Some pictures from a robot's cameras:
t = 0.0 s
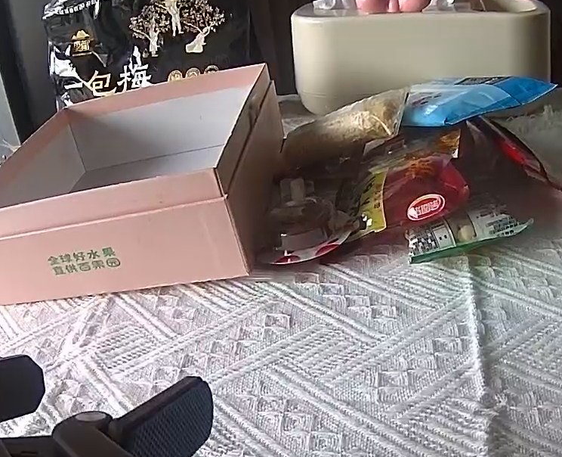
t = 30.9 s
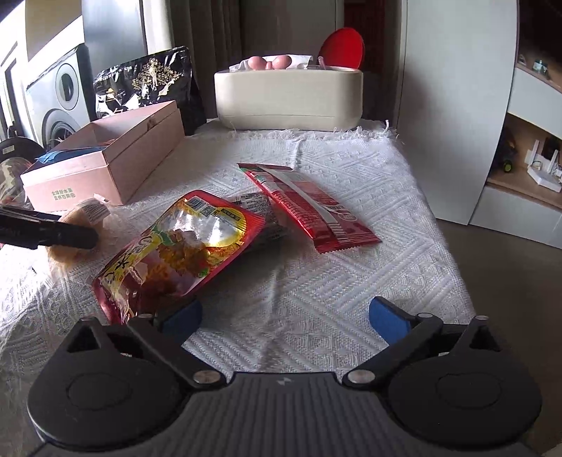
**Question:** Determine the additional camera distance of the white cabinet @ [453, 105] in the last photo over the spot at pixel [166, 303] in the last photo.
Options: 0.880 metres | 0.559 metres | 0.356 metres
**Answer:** 0.559 metres

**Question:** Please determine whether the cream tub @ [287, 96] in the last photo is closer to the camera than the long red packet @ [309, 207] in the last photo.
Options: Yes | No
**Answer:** No

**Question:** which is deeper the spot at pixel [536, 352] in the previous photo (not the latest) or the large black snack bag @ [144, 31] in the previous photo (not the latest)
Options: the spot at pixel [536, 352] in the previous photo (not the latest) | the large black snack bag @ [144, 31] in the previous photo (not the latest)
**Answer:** the large black snack bag @ [144, 31] in the previous photo (not the latest)

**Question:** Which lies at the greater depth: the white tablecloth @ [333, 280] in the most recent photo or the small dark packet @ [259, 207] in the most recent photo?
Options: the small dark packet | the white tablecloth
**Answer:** the small dark packet

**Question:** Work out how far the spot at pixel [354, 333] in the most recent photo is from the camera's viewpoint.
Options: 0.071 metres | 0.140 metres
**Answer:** 0.140 metres

